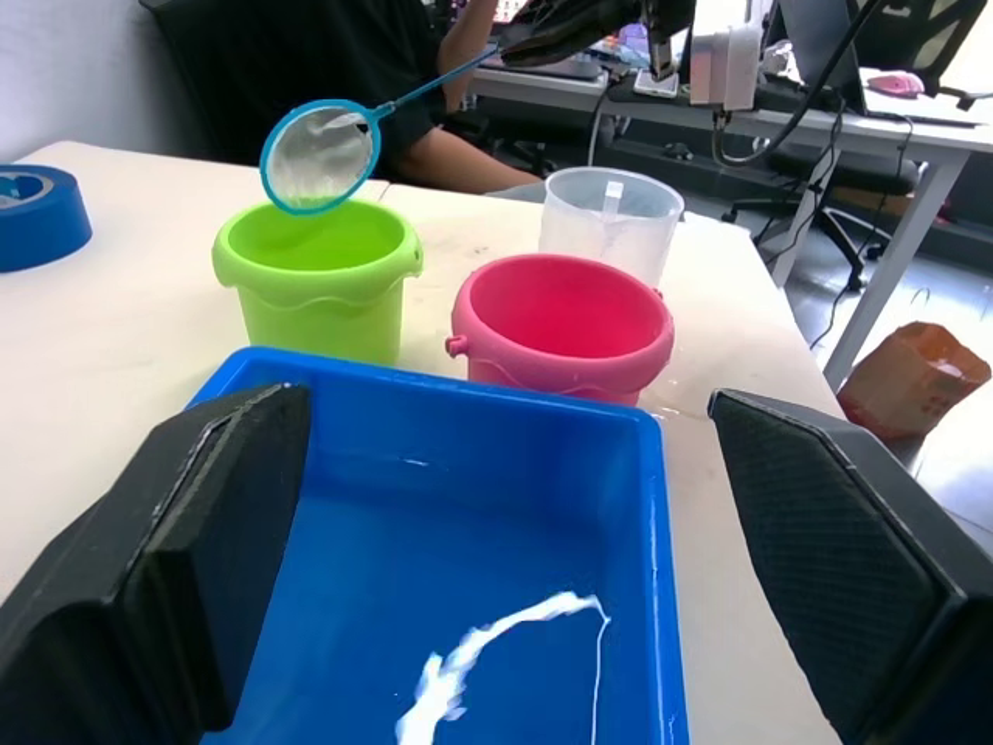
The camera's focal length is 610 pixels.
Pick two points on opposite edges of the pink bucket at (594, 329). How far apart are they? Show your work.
Physical span ≈ 10.4 cm
Edges: (454, 308), (672, 342)
Span in the image = √((672 − 454)² + (342 − 308)²) = 221 px
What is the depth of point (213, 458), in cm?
6.5
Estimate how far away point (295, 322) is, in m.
0.32
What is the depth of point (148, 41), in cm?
81.8
